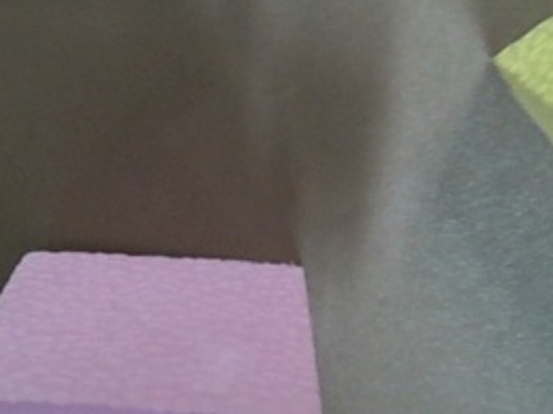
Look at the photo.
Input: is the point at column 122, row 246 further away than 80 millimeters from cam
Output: yes
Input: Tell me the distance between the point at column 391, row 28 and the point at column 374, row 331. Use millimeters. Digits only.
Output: 65
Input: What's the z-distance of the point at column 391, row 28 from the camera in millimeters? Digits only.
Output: 162
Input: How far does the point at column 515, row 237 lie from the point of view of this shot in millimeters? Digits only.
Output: 176
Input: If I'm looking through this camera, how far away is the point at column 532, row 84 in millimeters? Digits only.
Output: 140
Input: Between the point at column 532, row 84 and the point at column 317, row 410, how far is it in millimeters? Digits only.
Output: 64
